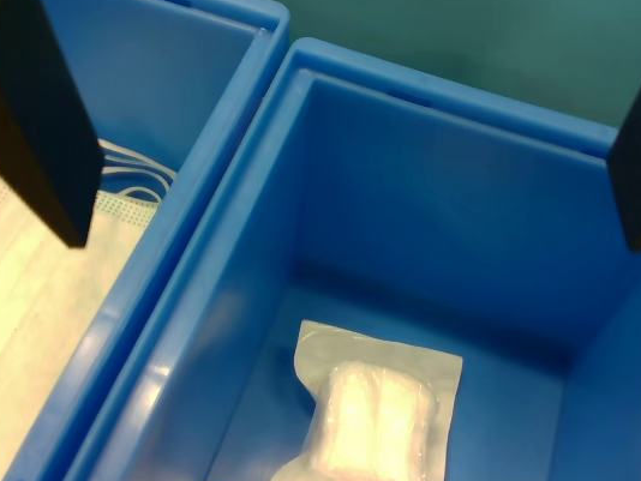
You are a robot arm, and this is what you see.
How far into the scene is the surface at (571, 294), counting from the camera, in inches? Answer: 11.7 inches
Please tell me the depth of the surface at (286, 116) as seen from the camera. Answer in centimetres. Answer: 24.2 centimetres
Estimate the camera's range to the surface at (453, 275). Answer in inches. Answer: 12.3 inches
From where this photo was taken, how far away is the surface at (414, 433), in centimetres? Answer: 28.4 centimetres
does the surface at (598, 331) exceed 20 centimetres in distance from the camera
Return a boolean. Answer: true
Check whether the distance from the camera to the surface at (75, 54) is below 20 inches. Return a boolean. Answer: true
